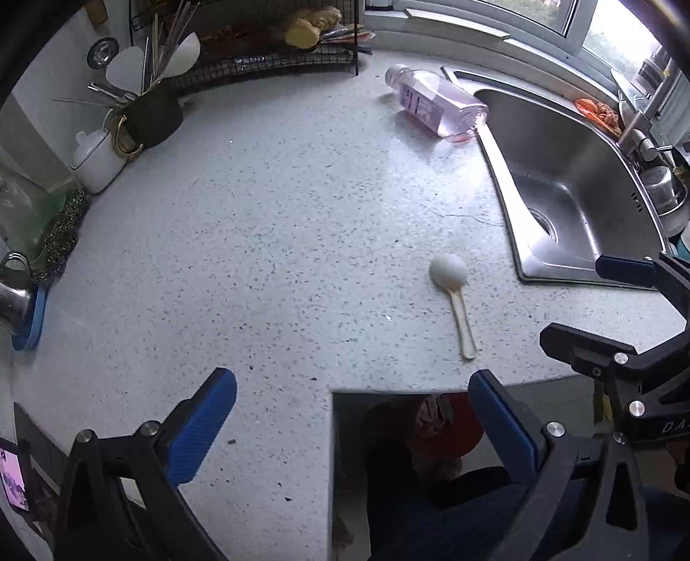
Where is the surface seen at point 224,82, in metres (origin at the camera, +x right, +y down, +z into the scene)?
(-0.204, -0.334, 0.336)

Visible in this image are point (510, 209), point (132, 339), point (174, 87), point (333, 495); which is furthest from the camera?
point (174, 87)

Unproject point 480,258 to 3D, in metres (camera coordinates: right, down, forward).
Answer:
(0.110, -0.018, 0.200)

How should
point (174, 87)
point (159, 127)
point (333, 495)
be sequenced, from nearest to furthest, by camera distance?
point (333, 495) < point (159, 127) < point (174, 87)

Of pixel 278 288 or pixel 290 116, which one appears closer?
pixel 278 288

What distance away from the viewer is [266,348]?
17.7cm

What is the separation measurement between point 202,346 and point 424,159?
0.26 metres

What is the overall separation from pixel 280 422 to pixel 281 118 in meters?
0.31

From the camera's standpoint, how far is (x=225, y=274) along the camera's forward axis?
199mm

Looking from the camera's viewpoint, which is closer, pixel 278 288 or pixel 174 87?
pixel 278 288

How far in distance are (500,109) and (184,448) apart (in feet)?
1.91

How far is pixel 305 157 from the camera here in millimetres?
247

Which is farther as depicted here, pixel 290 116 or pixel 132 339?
pixel 290 116

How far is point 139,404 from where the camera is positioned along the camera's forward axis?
157 mm

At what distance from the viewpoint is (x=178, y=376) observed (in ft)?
0.55

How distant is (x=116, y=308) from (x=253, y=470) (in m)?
0.19

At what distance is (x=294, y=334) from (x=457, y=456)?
2.278 feet

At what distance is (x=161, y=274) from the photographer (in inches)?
7.92

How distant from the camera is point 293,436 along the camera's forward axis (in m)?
0.15

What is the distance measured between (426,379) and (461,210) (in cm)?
14.6

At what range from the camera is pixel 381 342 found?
17.8 cm

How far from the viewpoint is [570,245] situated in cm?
42.7

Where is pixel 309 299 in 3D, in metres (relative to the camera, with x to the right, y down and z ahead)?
(-0.025, 0.013, 0.191)
